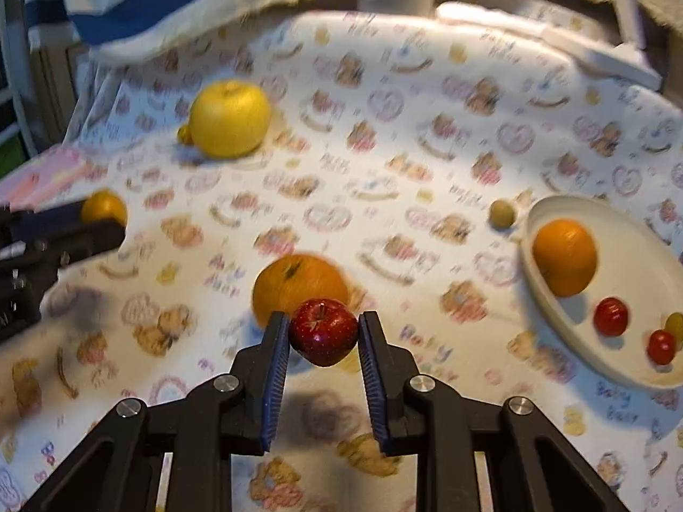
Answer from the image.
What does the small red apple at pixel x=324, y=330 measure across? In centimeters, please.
around 2.5 cm
